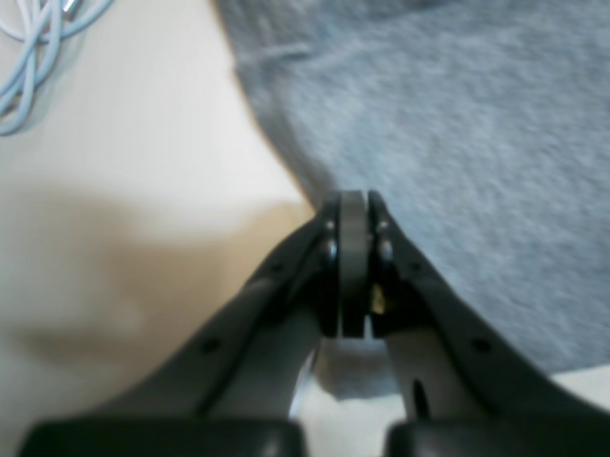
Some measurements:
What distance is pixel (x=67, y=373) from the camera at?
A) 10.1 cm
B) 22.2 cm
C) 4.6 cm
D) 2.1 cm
B) 22.2 cm

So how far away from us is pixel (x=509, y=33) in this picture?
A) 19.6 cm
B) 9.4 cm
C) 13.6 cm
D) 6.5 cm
C) 13.6 cm

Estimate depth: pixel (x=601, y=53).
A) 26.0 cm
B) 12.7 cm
B) 12.7 cm

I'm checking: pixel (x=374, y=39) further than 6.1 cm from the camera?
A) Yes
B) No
A) Yes

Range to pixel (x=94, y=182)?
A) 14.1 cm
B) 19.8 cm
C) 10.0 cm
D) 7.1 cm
B) 19.8 cm

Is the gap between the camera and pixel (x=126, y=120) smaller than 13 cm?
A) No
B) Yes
A) No

